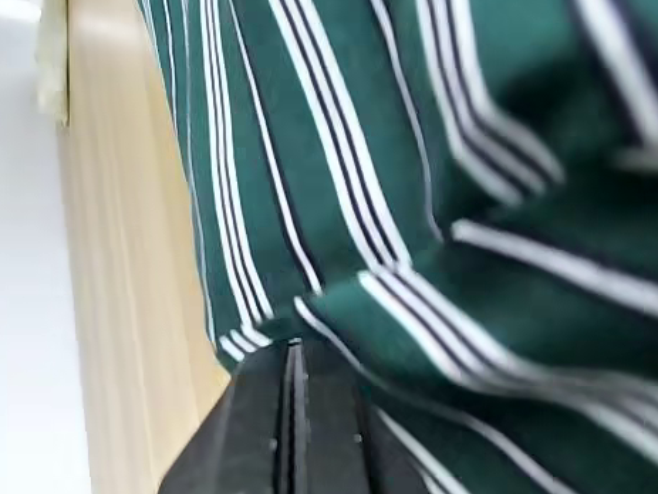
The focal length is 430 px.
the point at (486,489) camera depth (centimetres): 7.2
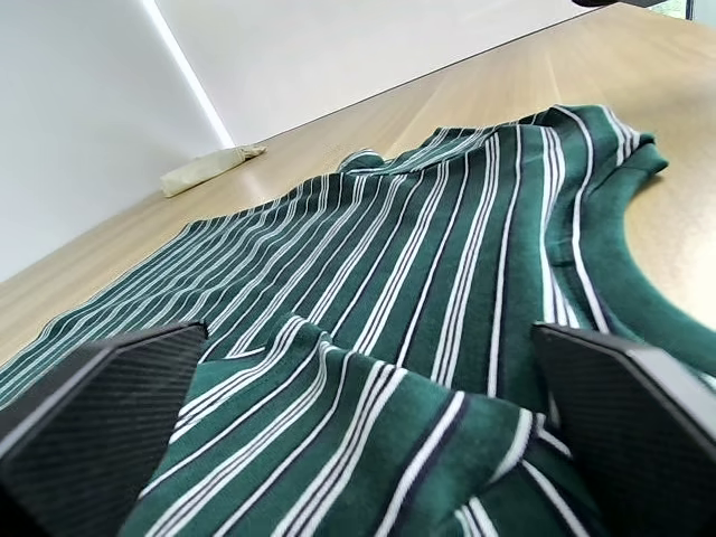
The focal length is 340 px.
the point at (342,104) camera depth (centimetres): 83.9
